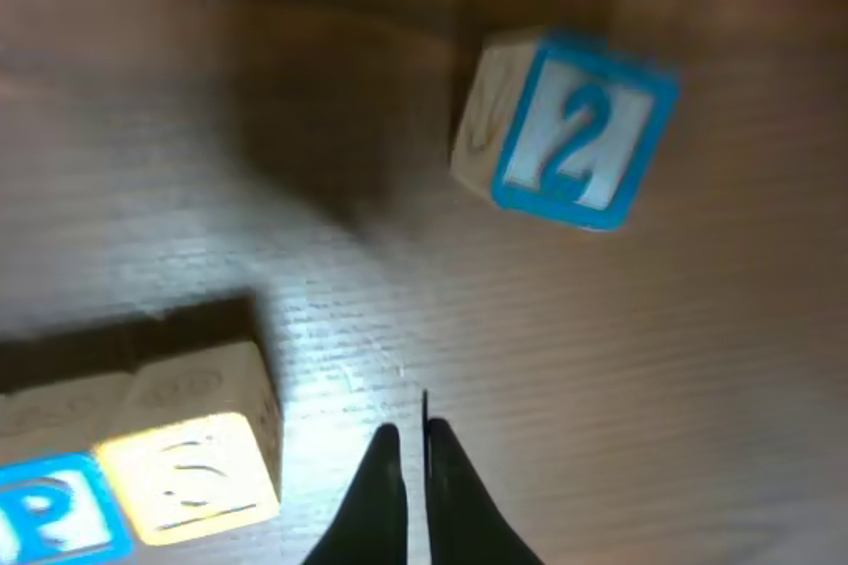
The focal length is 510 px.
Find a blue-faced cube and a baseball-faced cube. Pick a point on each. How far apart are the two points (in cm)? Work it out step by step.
Blue-faced cube: at (569, 107), depth ≈ 9.2 cm
Baseball-faced cube: at (35, 512), depth ≈ 10.3 cm
Gap in the image plane ≈ 13.1 cm
Depth gap = 10.3 - 9.2 = 1.1 cm
Total distance = √(gap in the image plane² + depth gap²) = √(13.1² + 1.1²) = 13.1 cm
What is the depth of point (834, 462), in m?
0.193
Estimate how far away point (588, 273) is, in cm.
14.1
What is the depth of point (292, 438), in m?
0.145
